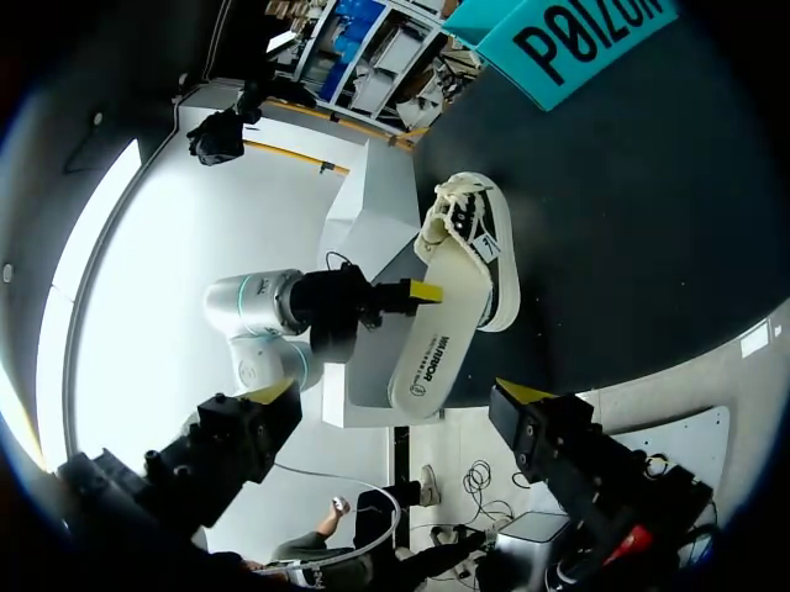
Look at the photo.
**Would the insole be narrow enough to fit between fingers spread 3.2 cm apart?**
nope

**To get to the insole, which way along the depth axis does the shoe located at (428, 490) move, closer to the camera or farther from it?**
closer

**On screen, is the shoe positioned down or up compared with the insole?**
down

